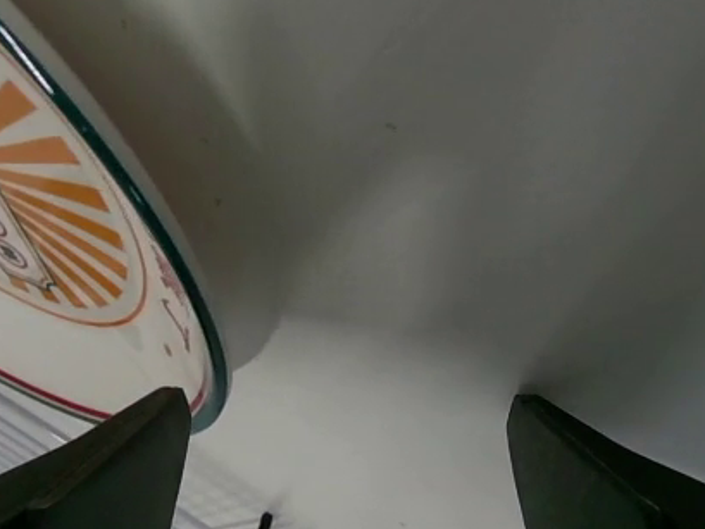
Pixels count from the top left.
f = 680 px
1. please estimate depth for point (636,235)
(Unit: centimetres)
10.2 centimeters
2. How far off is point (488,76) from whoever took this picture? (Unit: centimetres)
9.5 centimeters
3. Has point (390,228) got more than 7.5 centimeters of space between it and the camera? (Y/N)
Y
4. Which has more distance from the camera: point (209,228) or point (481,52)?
Point (209,228)
